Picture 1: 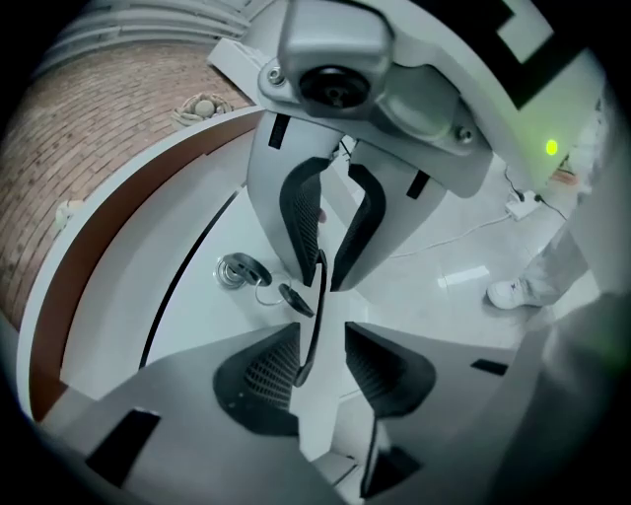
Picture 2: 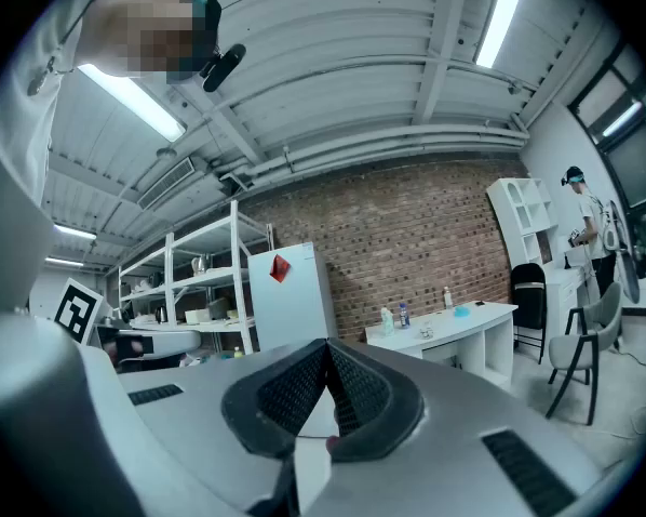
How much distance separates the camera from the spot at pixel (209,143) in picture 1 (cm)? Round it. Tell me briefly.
Approximately 17 centimeters.
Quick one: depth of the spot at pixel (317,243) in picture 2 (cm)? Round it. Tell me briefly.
172 centimeters from the camera.
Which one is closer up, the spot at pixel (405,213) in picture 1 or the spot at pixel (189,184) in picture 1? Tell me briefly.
Closer: the spot at pixel (405,213) in picture 1
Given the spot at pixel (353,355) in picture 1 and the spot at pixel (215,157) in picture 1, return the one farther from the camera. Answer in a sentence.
The spot at pixel (215,157) in picture 1 is farther.
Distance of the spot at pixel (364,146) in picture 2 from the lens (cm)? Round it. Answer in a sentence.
Its depth is about 148 centimeters.
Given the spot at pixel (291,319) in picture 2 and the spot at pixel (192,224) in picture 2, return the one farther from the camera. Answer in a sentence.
It would be the spot at pixel (192,224) in picture 2.
